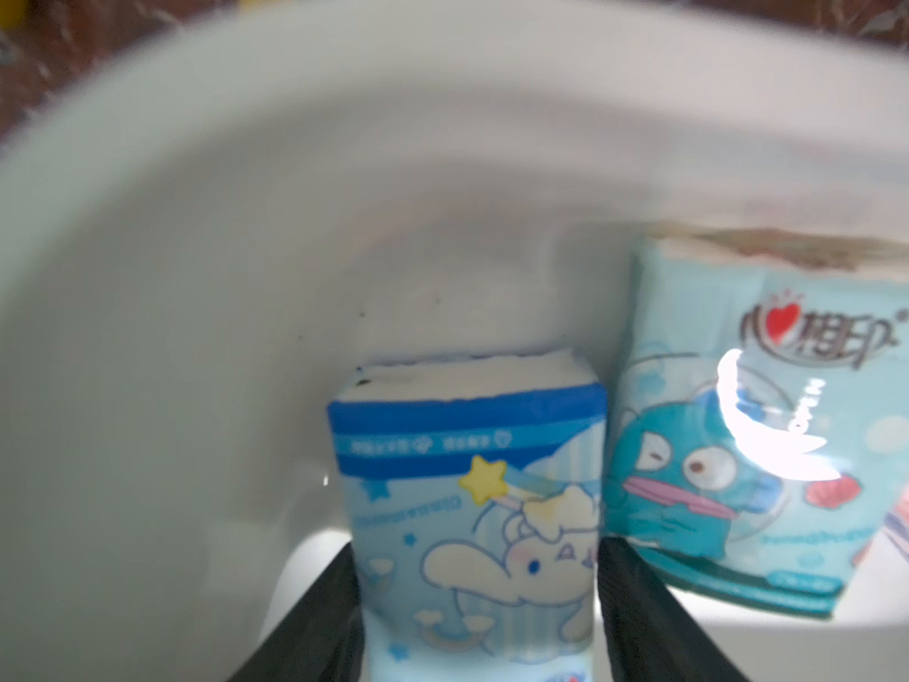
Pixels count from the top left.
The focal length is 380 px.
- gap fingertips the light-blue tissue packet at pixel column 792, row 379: 7.5 cm
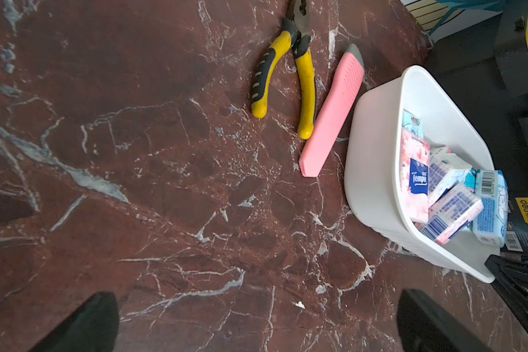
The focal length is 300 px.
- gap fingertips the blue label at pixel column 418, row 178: 23.3 cm
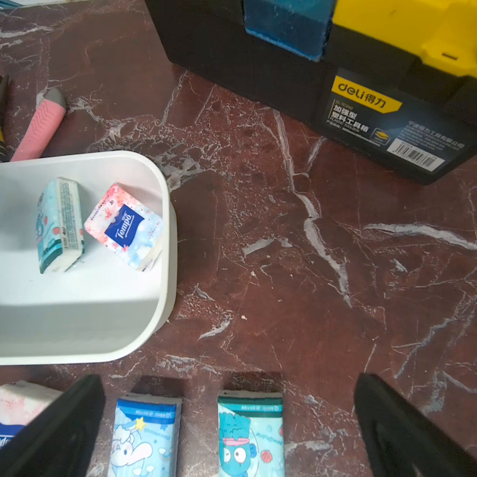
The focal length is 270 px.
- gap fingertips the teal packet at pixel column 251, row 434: 15.0 cm
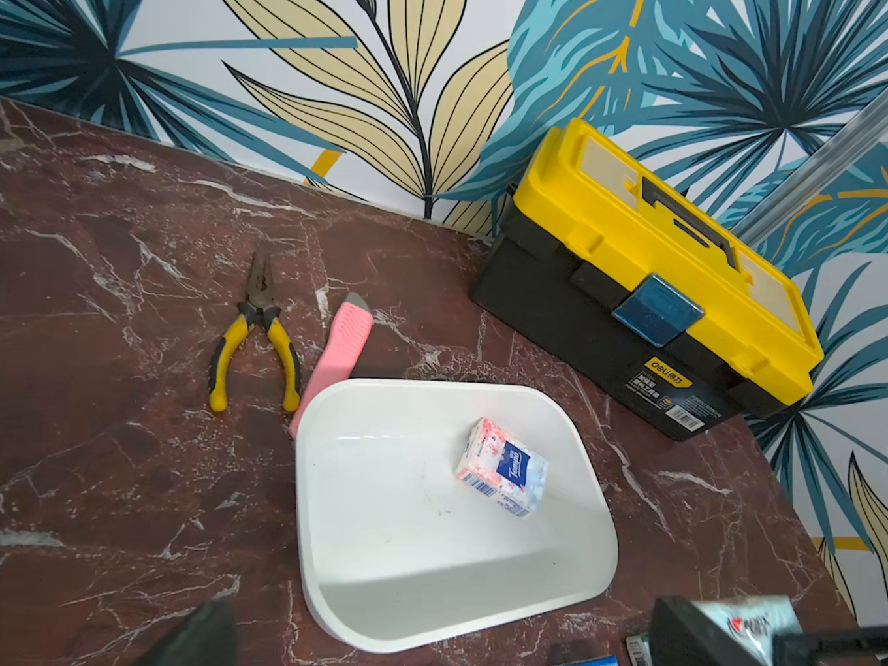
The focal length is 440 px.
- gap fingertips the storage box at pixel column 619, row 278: 40.0 cm
